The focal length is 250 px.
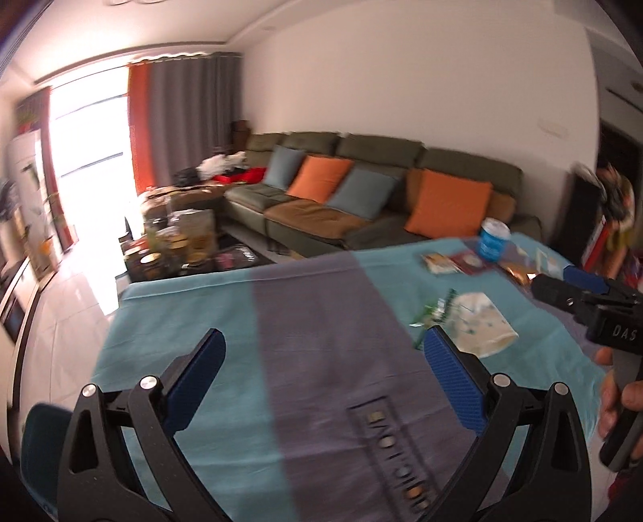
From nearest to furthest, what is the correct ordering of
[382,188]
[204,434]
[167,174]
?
[204,434]
[382,188]
[167,174]

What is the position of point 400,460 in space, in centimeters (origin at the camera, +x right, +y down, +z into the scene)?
(7.1, 18.2, 16.1)

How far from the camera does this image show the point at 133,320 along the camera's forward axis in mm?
288

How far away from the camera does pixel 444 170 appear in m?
1.452

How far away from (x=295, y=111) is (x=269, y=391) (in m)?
3.039

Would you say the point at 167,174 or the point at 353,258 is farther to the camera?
the point at 167,174

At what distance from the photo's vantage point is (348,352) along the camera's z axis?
0.280 meters

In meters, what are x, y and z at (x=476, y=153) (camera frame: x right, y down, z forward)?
(1.143, -0.796, 1.461)

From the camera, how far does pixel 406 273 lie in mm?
424

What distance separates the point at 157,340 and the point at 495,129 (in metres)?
2.070

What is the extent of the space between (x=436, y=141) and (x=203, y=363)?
2080 millimetres

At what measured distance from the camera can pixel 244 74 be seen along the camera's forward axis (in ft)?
9.708

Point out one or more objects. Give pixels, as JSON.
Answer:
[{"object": "teal bin", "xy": [38, 449]}]

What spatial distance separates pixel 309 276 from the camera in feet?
1.329

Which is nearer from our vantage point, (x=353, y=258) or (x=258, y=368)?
(x=258, y=368)

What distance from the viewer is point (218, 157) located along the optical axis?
2.801 m

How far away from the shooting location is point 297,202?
74.69 inches

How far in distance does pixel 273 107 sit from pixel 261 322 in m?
3.320
